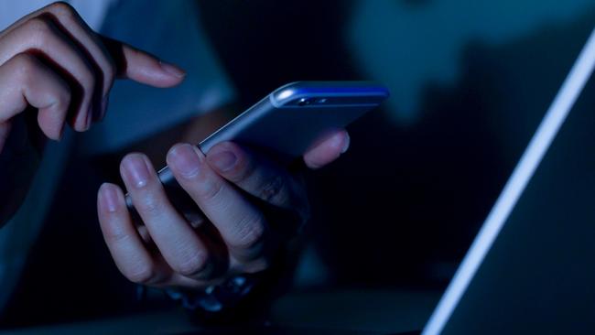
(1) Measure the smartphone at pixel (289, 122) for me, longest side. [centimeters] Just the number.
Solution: 13.0
